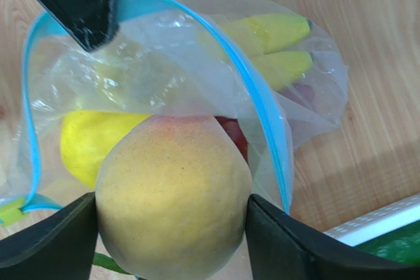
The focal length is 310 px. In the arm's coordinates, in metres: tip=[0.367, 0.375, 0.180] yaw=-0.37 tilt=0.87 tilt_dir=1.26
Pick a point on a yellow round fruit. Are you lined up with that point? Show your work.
Yellow round fruit: pixel (86, 137)
Where the gripper would land if lowered straight down: (168, 201)
Offset right in the picture ≈ -0.053 m
Offset up in the picture ≈ 0.033 m
Picture right, in the arm's axes = (cos(yaw), sin(yaw)) = (cos(-0.37), sin(-0.37)) = (0.932, -0.362)
Picture up, in the arm's axes = (-sin(yaw), cos(yaw)) = (0.362, 0.932)
Move = offset right · picture right + offset up · picture up = -0.053 · (0.932, -0.362) + 0.033 · (0.362, 0.932) = (-0.037, 0.050) m
Target = tip + move = (0.367, 0.375) + (-0.037, 0.050) = (0.330, 0.425) m
Distance to move = √((-0.037)² + 0.050²) = 0.062 m
Lined up (within 0.02 m)? 0.062 ≥ 0.02, so no
